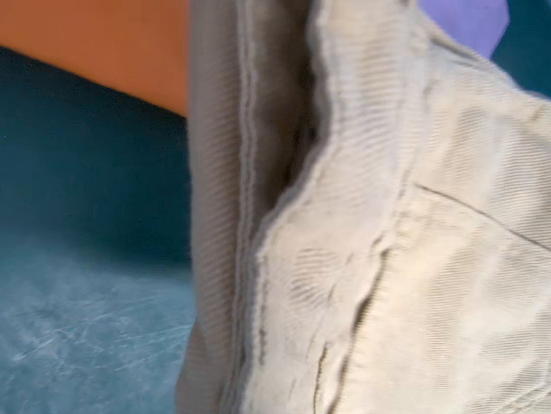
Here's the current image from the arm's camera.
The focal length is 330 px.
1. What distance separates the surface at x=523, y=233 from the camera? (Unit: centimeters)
16.8 centimeters
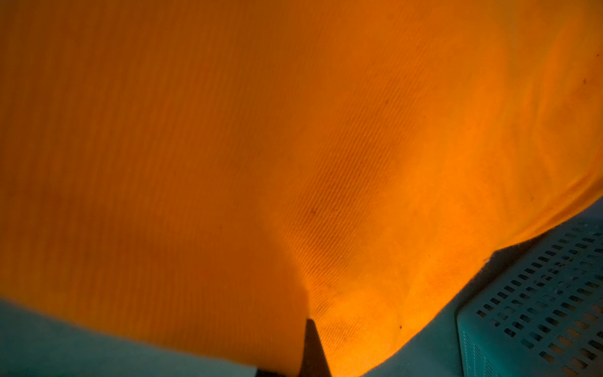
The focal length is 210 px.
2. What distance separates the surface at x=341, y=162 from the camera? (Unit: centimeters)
8.7 centimeters
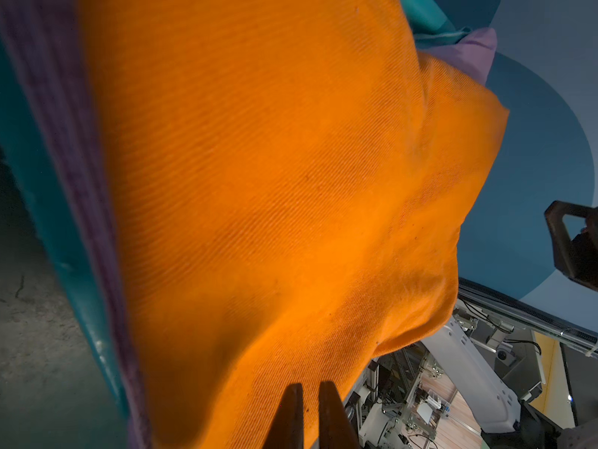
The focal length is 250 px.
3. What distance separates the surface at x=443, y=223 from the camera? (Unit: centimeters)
19.3 centimeters
